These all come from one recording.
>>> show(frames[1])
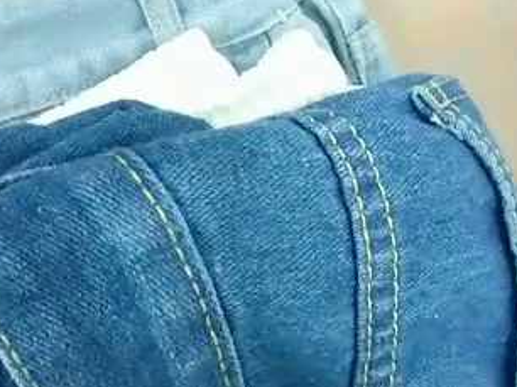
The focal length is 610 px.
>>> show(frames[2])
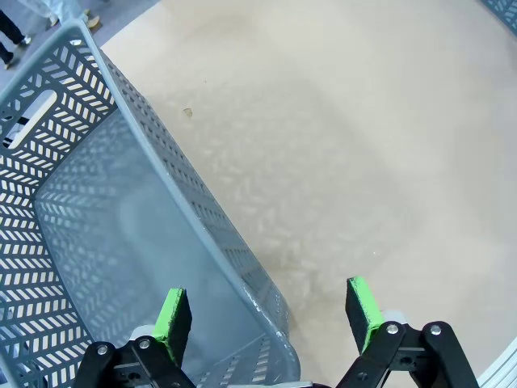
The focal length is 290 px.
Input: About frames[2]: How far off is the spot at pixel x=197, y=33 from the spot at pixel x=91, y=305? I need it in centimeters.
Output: 32.8
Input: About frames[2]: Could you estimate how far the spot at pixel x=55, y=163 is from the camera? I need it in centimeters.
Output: 29.1
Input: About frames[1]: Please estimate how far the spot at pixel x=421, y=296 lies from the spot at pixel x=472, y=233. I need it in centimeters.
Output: 2.2
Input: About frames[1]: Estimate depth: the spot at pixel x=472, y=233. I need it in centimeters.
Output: 14.7
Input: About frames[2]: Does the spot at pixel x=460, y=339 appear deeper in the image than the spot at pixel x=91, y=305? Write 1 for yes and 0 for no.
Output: 0
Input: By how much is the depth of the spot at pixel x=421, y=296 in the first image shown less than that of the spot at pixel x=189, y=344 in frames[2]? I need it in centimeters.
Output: 10.2
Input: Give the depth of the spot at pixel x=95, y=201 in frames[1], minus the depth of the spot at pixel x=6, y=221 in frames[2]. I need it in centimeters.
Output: -12.7
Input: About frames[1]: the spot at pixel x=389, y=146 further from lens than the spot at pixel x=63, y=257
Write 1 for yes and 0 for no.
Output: 1
